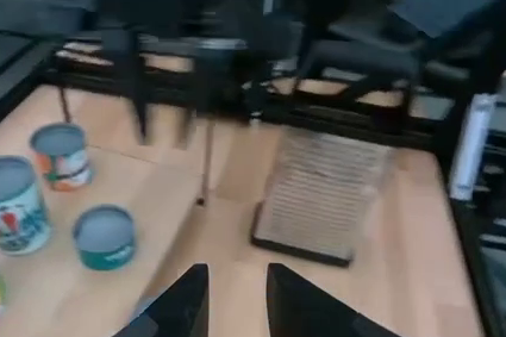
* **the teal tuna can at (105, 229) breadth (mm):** 61
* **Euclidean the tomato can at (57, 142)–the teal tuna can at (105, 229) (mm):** 126
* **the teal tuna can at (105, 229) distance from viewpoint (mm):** 401
